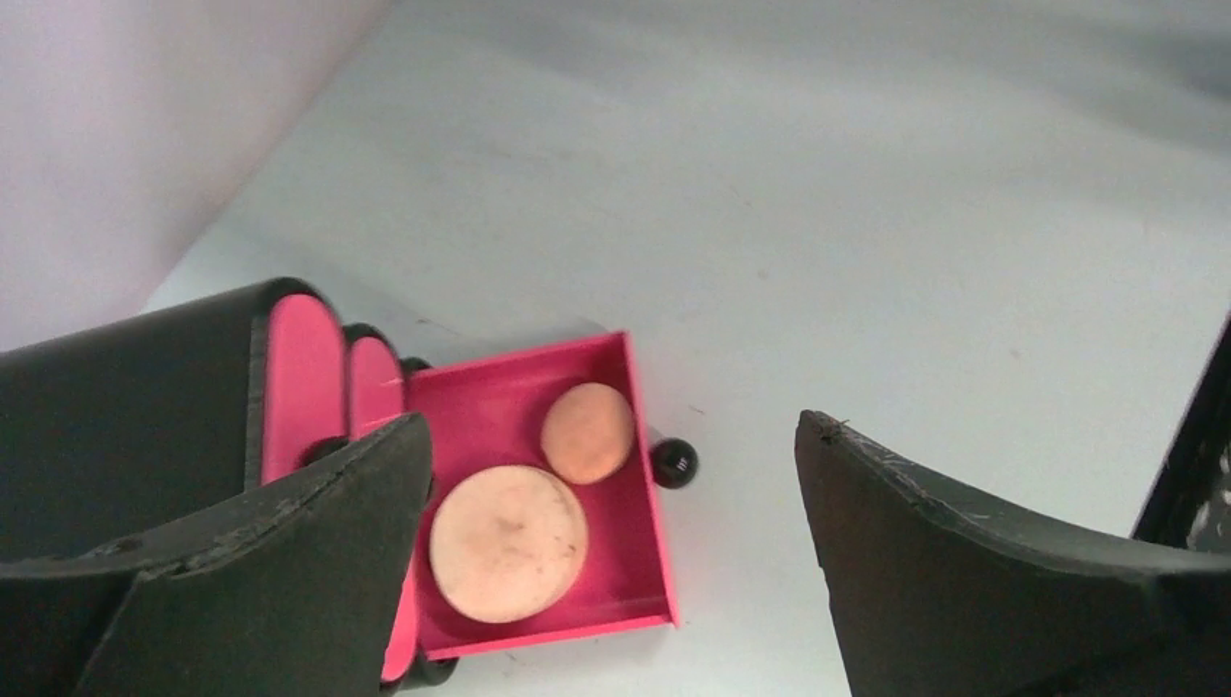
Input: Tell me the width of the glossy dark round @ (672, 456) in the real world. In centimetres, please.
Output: My estimate is 3 centimetres.
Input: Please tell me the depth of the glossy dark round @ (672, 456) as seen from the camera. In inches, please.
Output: It's 14 inches away.
